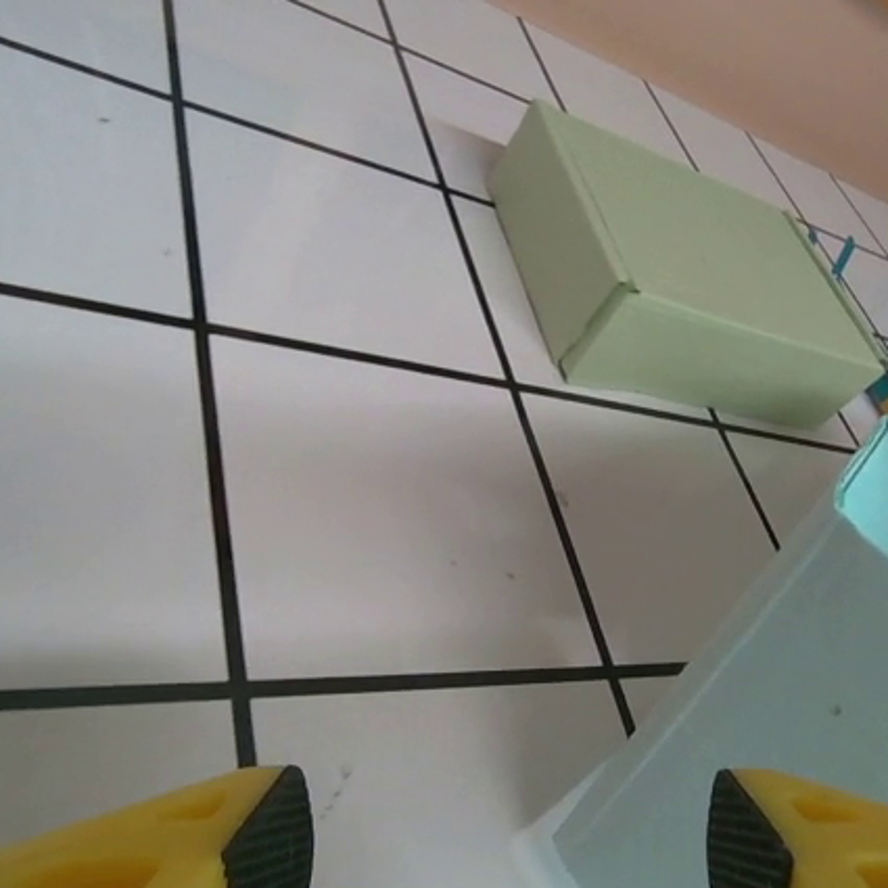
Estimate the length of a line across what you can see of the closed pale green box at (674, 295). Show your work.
Physical span ≈ 17.1 cm
Edges: (498, 217), (874, 385)
Span in pixels = √((874 − 498)² + (385 − 217)²) = 412 px
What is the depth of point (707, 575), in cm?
26.7
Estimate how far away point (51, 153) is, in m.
0.22
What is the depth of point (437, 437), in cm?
23.8
